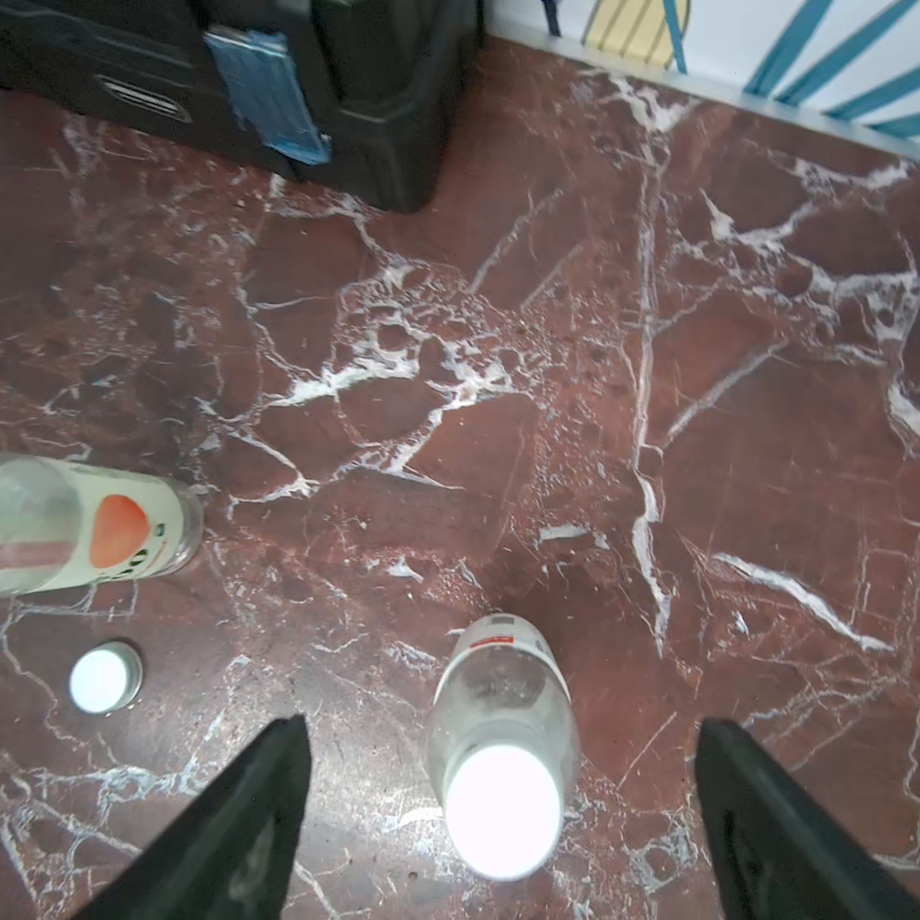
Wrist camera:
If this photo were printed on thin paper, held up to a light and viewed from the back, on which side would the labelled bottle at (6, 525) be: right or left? right
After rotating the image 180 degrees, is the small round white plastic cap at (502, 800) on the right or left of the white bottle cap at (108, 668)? left
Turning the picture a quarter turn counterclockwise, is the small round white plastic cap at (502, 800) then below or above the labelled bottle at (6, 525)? above
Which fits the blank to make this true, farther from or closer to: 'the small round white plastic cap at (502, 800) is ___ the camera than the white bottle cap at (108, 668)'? closer to
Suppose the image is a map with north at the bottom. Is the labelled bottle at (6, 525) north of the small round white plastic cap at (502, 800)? no
